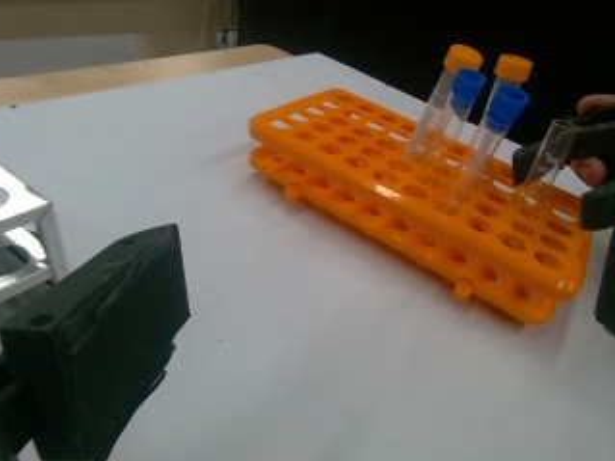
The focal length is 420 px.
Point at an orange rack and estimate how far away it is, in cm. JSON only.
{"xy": [509, 255], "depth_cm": 24.1}
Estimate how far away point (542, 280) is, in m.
0.234
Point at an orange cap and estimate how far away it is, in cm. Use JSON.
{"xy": [465, 58], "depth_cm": 24.7}
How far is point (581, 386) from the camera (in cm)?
24.2
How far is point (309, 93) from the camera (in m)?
0.490
